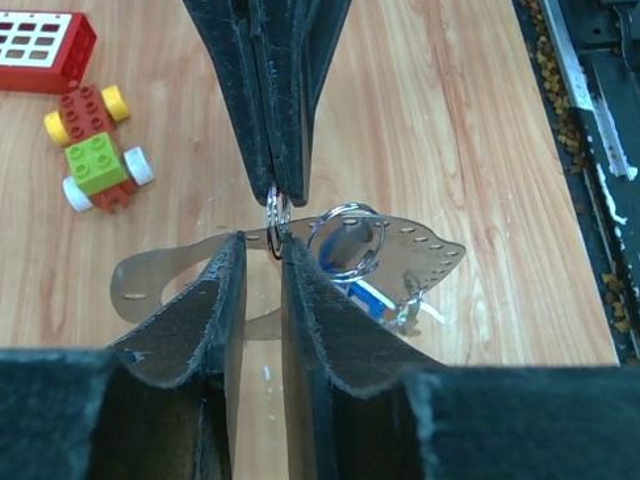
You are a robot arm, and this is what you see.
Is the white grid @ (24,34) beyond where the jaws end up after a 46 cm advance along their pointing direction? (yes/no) No
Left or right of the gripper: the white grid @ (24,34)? Looks like left.
